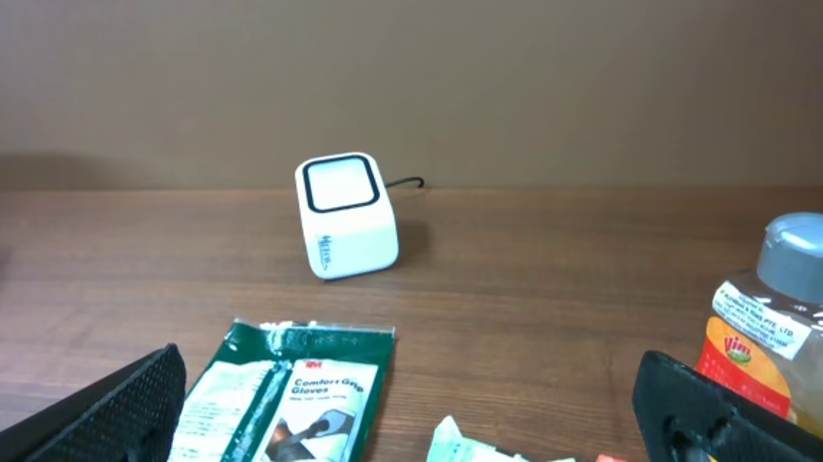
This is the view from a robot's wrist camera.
**How far should the jaws open to grab the scanner at (346,215)? Use centimeters.**
8.9 centimetres

**Find the real distance, not the image one, between the scanner at (346,215) and the bottle at (787,325). Use centimeters.**
33.9 centimetres

**How do the scanner at (346,215) and the bottle at (787,325) compare, which is closer to the camera?**
the bottle

